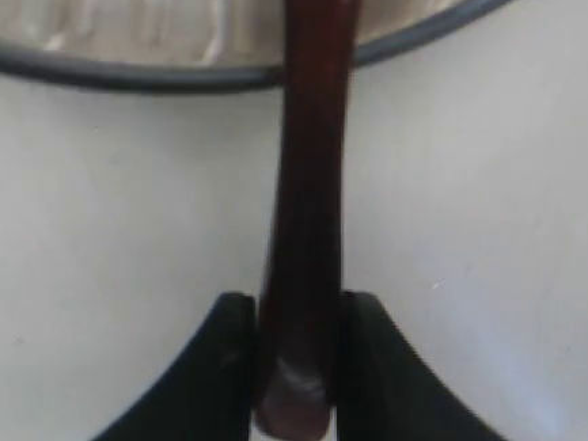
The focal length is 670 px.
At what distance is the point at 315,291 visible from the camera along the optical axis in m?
0.105

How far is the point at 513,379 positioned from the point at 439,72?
9.75 inches

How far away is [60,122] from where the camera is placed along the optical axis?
156mm

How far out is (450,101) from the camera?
198 mm

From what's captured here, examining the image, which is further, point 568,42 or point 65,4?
point 568,42

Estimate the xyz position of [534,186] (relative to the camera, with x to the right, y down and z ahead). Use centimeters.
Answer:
(8.9, -1.3, 24.7)

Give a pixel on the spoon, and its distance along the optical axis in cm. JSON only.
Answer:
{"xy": [311, 137], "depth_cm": 9.4}

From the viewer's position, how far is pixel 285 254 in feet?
0.335

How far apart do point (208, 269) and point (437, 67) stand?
0.094 metres

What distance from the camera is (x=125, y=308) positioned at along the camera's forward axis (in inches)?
8.42

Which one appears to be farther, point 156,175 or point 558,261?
point 558,261

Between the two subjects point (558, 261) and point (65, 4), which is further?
point (558, 261)

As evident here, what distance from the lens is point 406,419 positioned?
0.079 m

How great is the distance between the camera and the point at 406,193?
223 mm

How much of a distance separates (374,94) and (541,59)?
5.6cm

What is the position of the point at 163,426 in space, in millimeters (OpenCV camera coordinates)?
(-15, 23, 78)

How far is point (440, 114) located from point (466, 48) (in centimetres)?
2.3

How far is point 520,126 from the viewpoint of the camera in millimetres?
219
